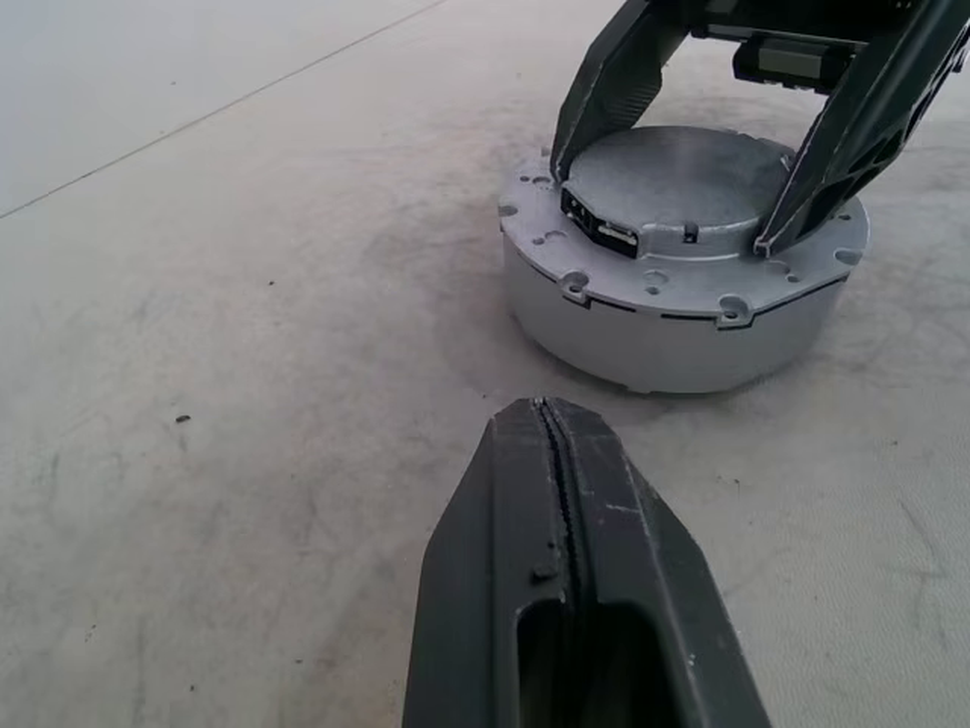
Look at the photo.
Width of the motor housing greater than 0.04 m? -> yes
